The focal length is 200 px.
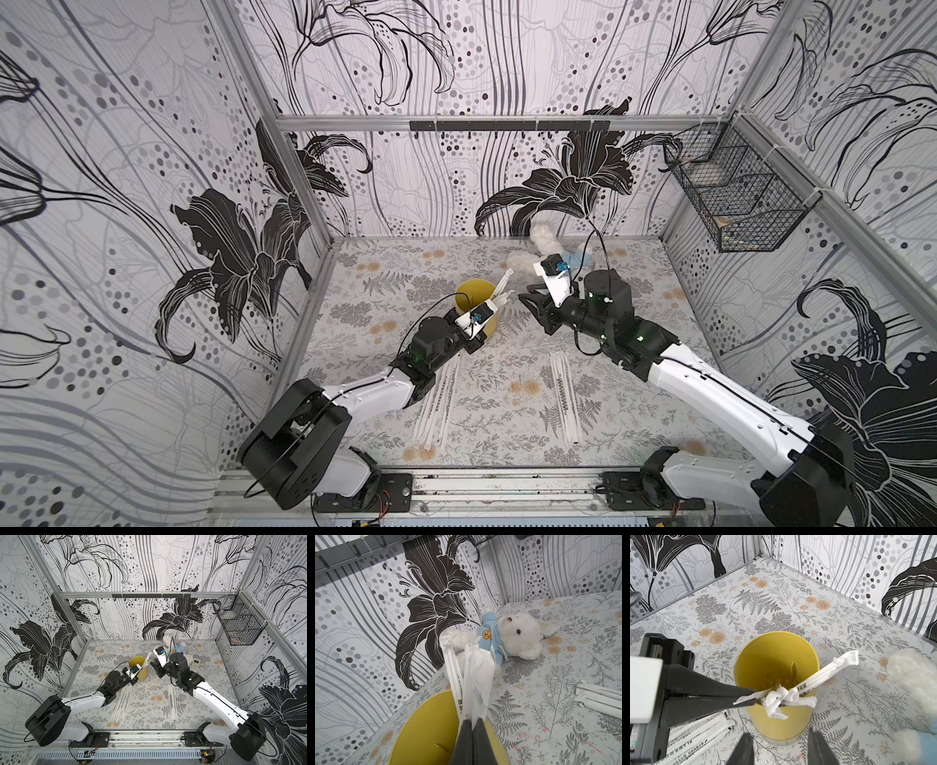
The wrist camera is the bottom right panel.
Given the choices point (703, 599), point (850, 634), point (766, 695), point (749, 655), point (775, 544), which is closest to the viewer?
point (766, 695)

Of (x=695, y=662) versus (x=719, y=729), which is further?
(x=695, y=662)

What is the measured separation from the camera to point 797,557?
27.07 inches

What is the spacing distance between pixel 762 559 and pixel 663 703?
68.2cm

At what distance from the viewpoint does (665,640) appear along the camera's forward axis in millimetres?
189

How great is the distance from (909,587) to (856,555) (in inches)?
5.97

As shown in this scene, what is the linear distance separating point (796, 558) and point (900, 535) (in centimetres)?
34.0

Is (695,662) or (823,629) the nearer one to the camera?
(695,662)

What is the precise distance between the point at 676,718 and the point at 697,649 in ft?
1.176

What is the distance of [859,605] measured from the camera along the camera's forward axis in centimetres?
59.6

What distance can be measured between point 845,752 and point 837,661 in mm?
208

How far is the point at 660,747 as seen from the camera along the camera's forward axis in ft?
0.545

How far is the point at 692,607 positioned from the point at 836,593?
43.4 cm

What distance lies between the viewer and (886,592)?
527mm

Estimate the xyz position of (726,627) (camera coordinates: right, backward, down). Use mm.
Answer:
(-154, -538, -58)

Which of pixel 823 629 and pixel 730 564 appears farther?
pixel 730 564

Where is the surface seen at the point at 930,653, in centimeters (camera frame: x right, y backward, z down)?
(33.2, -46.4, 0.6)

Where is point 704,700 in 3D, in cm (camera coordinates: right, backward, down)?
(-6.9, -18.0, 4.0)

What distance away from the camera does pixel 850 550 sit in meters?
0.534

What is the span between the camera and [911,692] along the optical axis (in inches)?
14.82

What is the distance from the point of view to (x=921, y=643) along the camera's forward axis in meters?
0.483

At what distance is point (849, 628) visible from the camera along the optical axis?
1.699ft

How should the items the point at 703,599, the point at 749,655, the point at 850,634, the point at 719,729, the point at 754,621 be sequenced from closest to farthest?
the point at 749,655 < the point at 719,729 < the point at 850,634 < the point at 754,621 < the point at 703,599
